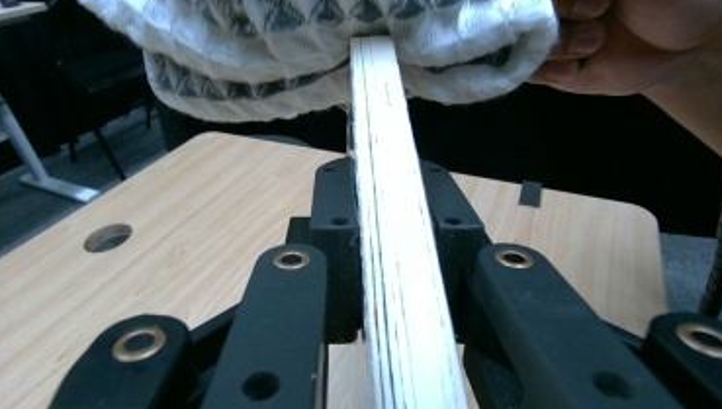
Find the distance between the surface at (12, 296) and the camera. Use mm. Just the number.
381
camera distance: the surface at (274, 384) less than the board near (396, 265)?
yes
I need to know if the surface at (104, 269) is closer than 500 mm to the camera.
yes
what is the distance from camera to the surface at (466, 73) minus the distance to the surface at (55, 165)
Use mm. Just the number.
-1763
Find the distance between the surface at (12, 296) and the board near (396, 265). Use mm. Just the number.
457
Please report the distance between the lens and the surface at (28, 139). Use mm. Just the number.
1673
